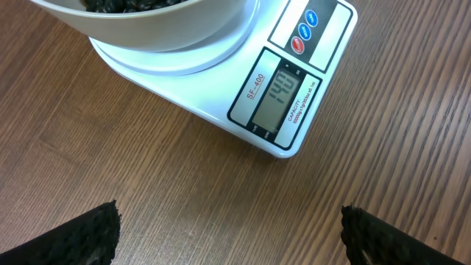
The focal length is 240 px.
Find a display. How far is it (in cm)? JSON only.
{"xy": [277, 99], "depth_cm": 18.8}
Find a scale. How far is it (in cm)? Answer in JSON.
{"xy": [247, 78], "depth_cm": 18.7}
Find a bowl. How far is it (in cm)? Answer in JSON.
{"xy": [163, 29], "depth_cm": 11.8}
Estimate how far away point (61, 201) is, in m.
0.187
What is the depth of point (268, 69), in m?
0.190
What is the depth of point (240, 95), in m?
0.184
